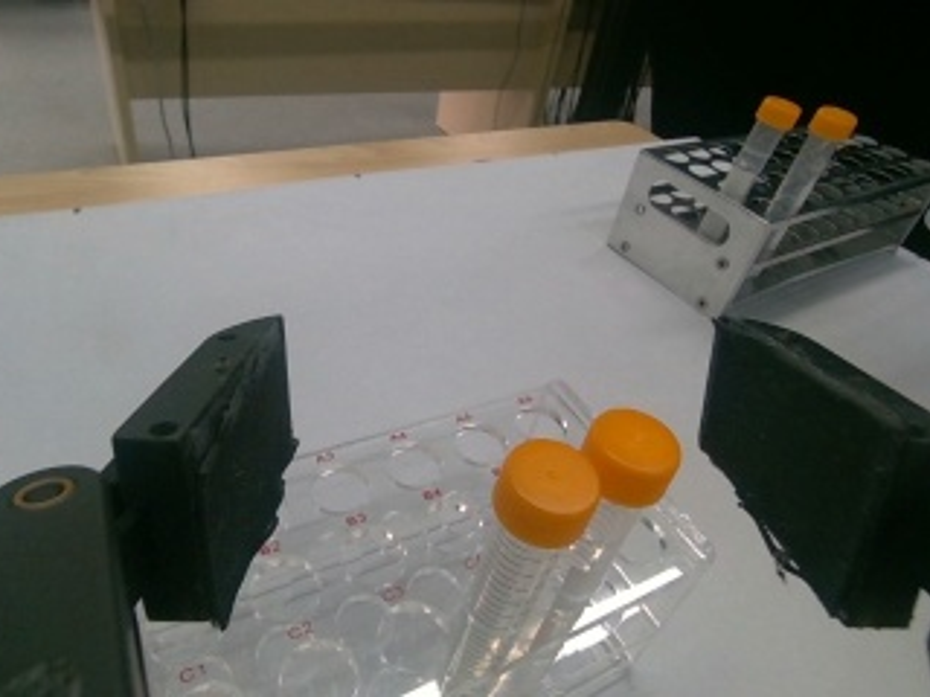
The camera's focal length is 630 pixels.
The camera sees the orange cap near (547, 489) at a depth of 13 centimeters.
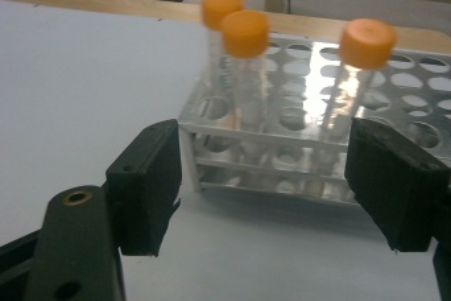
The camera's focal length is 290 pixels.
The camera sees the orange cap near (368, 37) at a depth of 11 centimeters.
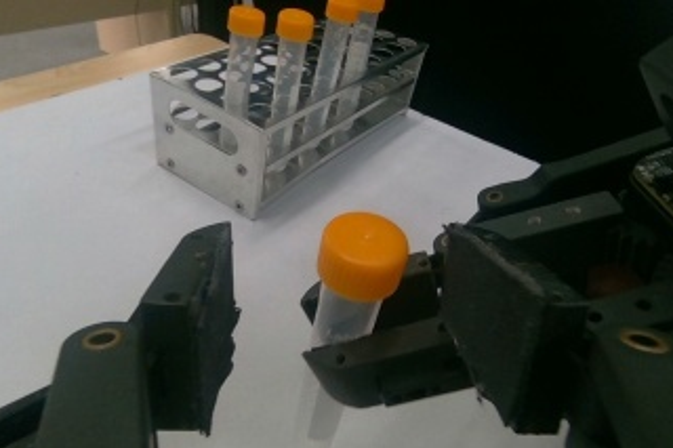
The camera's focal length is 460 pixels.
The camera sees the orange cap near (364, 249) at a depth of 11 centimeters.
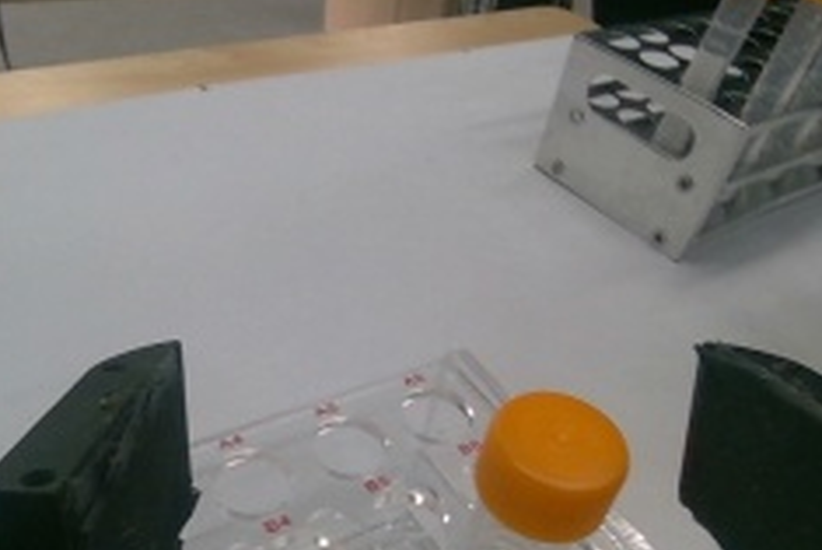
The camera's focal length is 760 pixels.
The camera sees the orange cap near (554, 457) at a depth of 11 centimeters.
